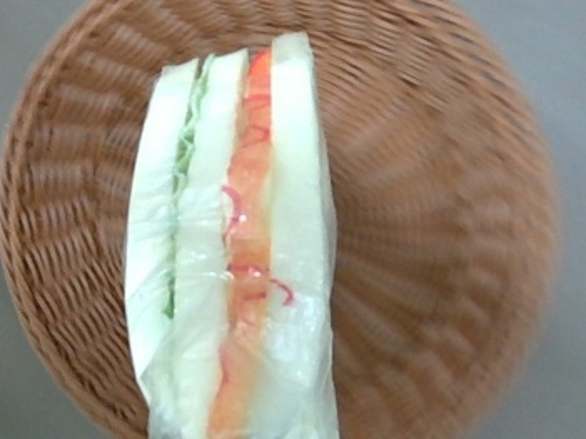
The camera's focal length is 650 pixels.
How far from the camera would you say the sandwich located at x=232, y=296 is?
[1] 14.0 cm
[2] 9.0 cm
1
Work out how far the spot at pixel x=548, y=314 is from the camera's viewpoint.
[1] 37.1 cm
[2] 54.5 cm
1
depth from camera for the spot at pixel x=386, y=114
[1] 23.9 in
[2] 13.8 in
2
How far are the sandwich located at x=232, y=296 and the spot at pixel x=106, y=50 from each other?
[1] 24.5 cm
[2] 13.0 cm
1
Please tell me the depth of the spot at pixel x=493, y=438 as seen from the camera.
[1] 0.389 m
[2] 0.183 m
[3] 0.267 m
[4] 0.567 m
1
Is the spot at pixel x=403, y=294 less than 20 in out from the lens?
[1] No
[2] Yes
2
